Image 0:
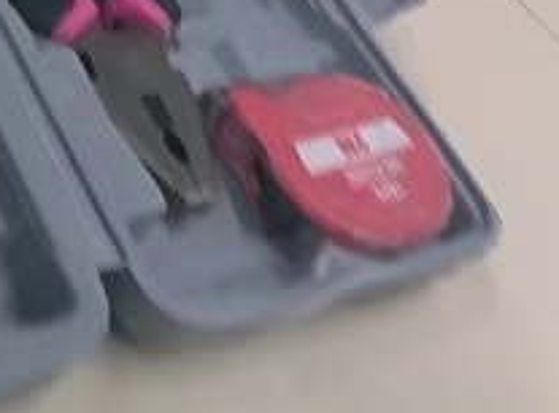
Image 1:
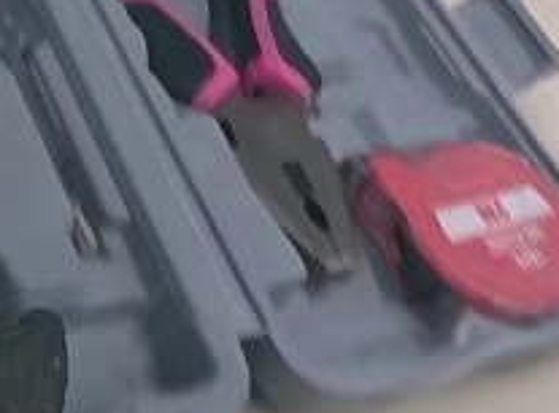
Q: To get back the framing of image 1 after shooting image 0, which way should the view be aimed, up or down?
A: Up.
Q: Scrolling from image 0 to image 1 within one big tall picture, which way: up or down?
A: Up.
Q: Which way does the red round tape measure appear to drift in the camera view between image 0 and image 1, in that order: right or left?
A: Right.
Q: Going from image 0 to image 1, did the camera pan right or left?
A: Left.
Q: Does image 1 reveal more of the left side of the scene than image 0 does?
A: Yes.
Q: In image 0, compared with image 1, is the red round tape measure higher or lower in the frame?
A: Higher.
